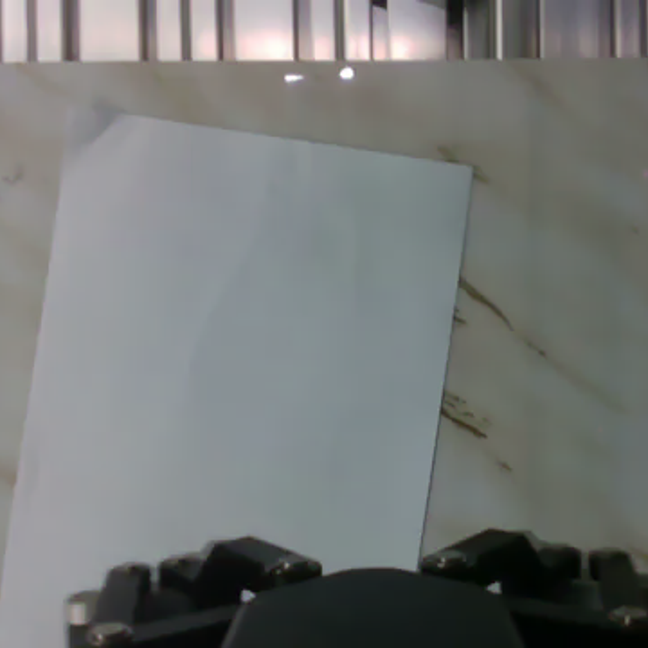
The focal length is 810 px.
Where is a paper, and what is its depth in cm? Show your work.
Pixel: (254, 272)
Edges: (33, 377), (434, 436)
Size in pixels = √((434 - 33)² + (436 - 377)²) = 405 px
Real size ≈ 20.8 cm
Depth = focal length · real size / size in pixels = 810 · 20.8 / 405 = 41.6 cm
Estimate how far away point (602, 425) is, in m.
0.424
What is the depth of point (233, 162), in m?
0.421
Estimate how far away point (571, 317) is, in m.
0.423
